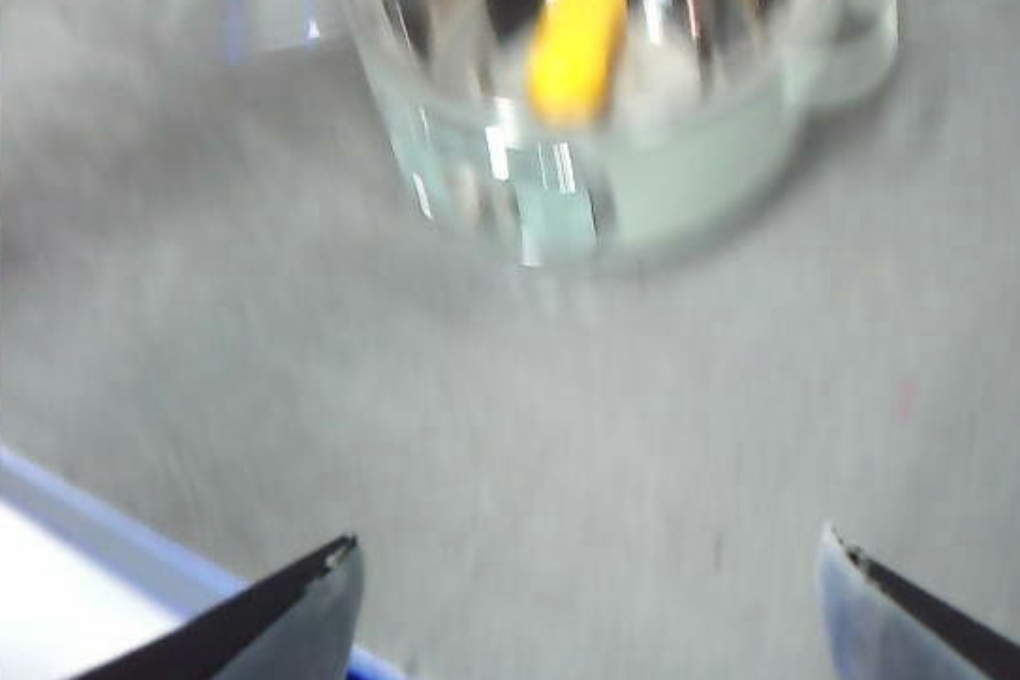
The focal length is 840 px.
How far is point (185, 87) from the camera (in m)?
0.542
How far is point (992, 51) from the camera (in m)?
0.523
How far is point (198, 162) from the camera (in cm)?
52.1
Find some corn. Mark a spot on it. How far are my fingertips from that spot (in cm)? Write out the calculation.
Where the fingertips would meet: pixel (611, 596), depth ≈ 12.3 cm
Corn: pixel (579, 23), depth ≈ 45.5 cm
Ahead = object depth - fingertip depth = 45.5 - 12.3 = 33.2 cm
Right of the fingertips ≈ -1.5 cm
Down from the fingertips ≈ -22.8 cm
Total distance = √(ahead² + right² + down²) = √(33.2² + (-1.5)² + (-22.8)²) = 40.3 cm
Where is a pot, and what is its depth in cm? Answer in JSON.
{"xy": [705, 153], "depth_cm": 38.9}
